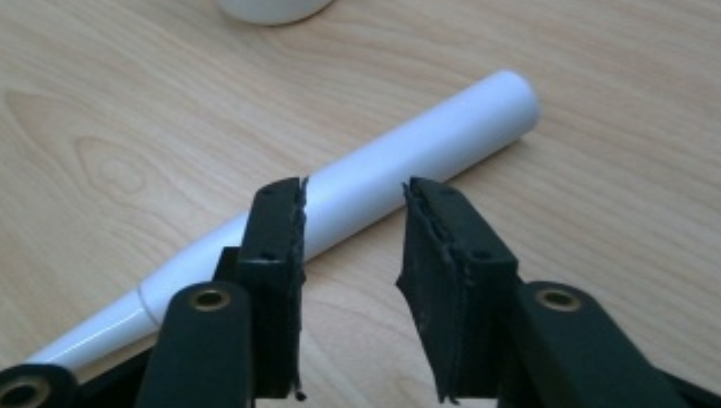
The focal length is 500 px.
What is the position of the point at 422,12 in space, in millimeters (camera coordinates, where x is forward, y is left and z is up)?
(238, -29, 91)

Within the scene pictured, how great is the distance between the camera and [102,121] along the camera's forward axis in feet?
0.70

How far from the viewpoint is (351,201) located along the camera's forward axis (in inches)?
6.58

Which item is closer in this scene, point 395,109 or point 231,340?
point 231,340

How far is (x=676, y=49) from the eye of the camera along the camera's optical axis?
218 mm

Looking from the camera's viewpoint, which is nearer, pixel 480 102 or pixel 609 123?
pixel 480 102

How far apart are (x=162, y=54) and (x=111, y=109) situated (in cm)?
3.8

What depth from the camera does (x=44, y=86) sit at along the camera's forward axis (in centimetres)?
22.6

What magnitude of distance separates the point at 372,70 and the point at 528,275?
0.11 metres

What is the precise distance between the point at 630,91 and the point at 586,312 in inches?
6.64

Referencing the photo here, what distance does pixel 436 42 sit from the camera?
227mm

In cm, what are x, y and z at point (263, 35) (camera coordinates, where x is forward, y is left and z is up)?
(23.5, 4.7, 8.1)

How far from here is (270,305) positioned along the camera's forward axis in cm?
7.4

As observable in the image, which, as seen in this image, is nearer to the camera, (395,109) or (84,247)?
(84,247)

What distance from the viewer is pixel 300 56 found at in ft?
0.74

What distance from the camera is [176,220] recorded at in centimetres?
18.5

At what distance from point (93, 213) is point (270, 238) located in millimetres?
142

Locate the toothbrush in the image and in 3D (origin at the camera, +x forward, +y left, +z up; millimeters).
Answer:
[378,180], at (169, -6, 8)
